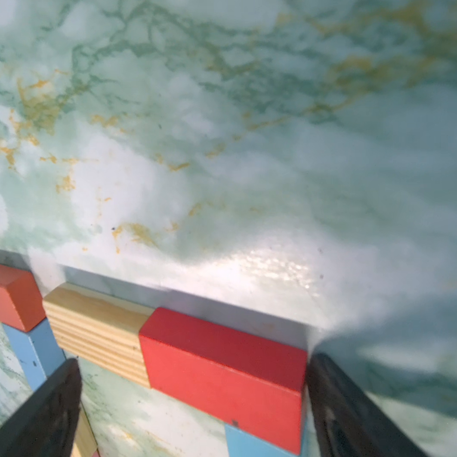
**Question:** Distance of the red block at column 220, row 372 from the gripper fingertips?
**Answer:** 1.0 centimetres

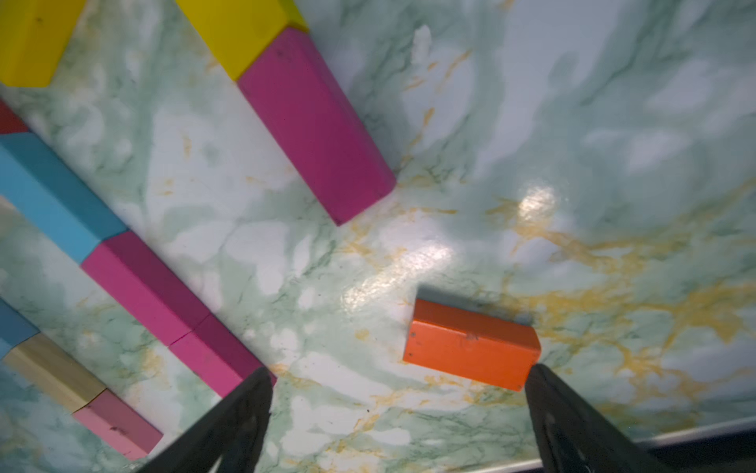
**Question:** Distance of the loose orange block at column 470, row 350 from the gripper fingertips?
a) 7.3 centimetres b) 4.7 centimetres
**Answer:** b

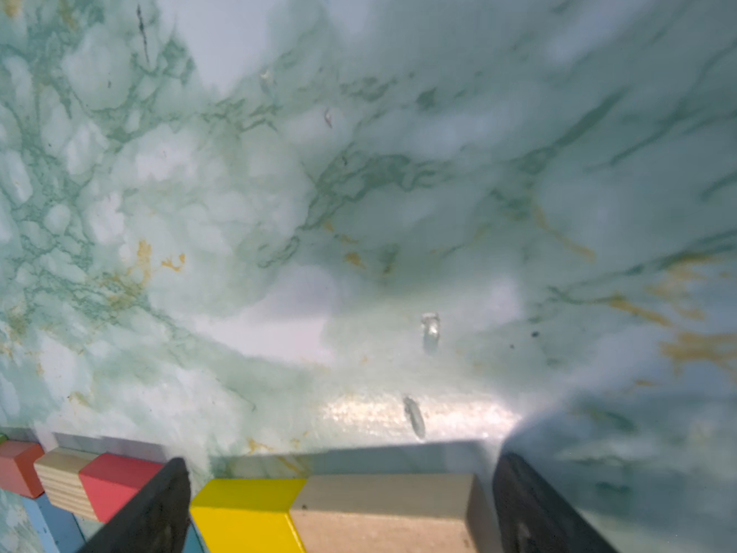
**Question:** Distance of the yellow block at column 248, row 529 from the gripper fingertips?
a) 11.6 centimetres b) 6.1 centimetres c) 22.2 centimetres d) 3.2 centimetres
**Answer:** b

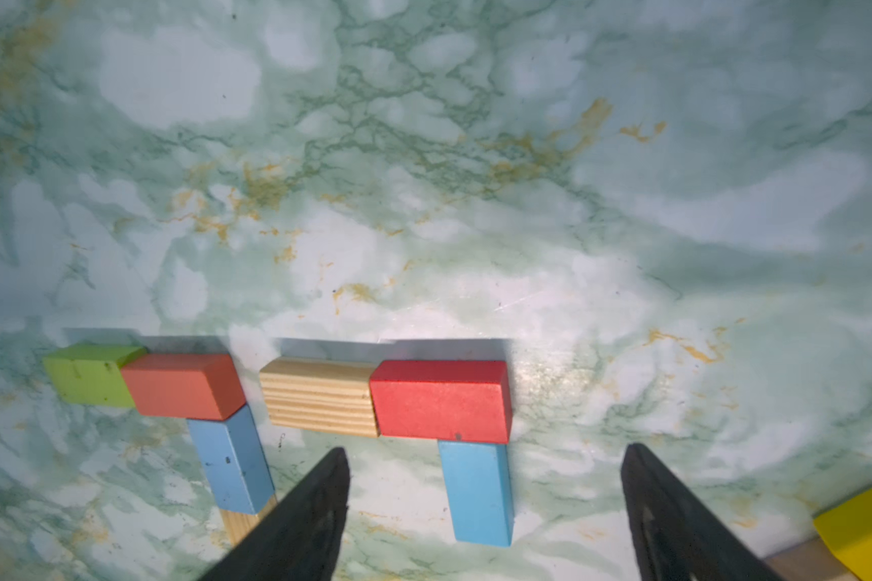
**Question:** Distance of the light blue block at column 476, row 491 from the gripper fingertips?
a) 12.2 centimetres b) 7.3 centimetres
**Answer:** b

